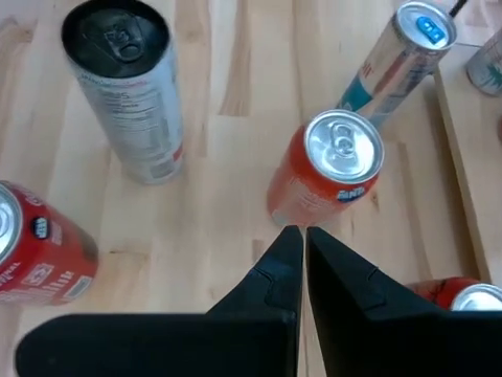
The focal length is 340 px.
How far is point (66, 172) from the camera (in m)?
0.299
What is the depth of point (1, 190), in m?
0.173
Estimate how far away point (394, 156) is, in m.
0.375
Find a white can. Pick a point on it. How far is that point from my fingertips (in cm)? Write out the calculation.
Where the fingertips would meet: pixel (311, 242), depth ≈ 10.9 cm
White can: pixel (116, 35), depth ≈ 18.0 cm
Forward = object depth - fingertip depth = 18.0 - 10.9 = 7.1 cm
Right of the fingertips ≈ -9.7 cm
Down from the fingertips ≈ -9.8 cm
Total distance = √(forward² + right² + down²) = √(7.1² + (-9.7)² + (-9.8)²) = 15.5 cm
